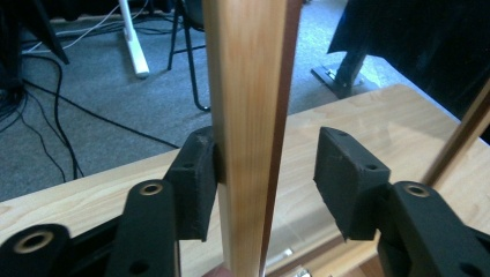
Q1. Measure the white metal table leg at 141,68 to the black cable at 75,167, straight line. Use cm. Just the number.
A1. 61.1

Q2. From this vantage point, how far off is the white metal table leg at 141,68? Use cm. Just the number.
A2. 132.2

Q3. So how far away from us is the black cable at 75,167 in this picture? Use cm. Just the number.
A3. 96.8

